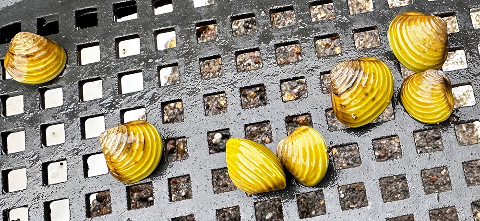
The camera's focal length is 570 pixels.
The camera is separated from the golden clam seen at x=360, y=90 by 17.4 cm.
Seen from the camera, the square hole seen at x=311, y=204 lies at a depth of 20.8 cm.
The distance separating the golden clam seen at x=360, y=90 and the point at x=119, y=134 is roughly 7.5 cm.
